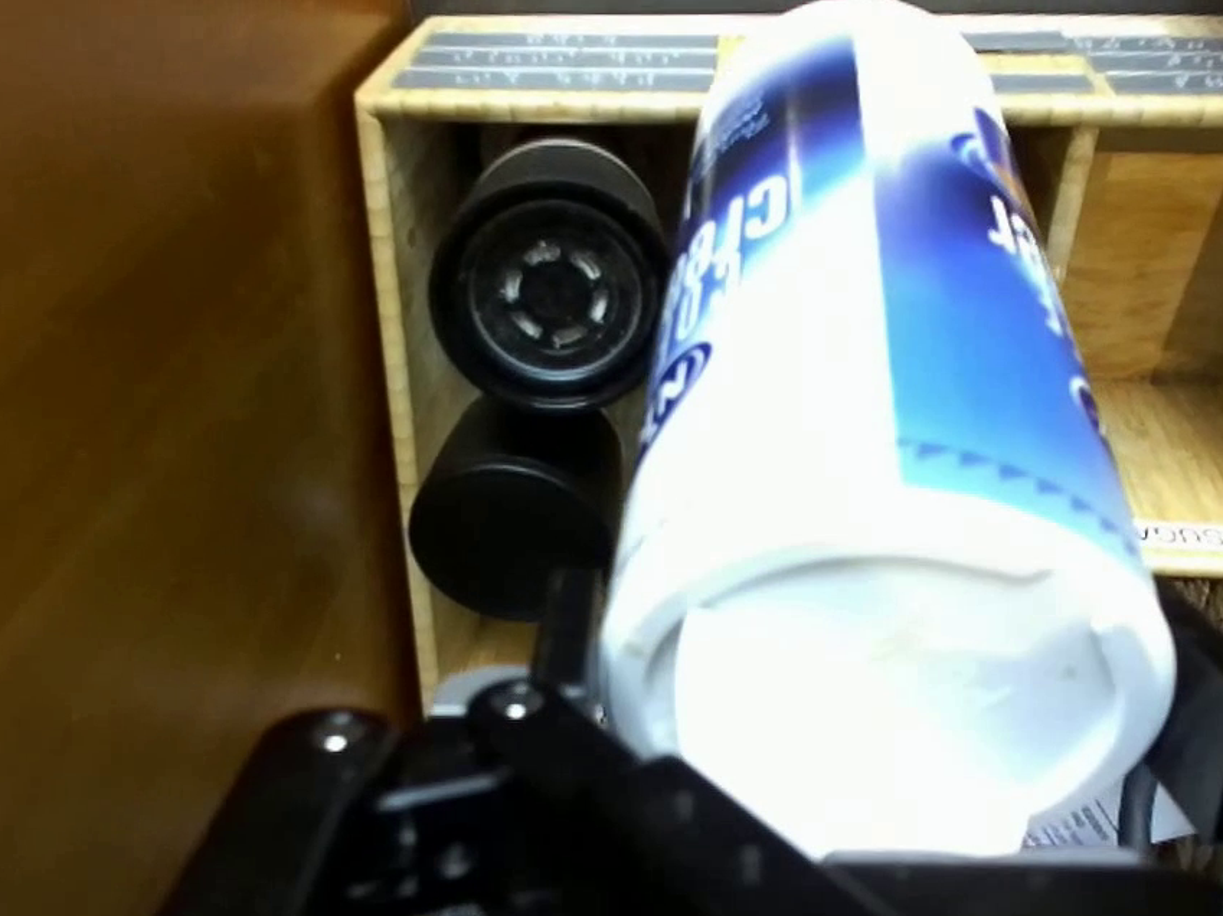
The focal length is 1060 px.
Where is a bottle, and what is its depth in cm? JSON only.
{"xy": [885, 631], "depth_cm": 13.3}
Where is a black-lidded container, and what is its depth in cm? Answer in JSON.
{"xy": [513, 516], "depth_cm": 28.6}
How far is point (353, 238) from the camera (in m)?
0.315
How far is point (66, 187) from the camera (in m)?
0.179
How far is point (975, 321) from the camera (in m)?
0.152
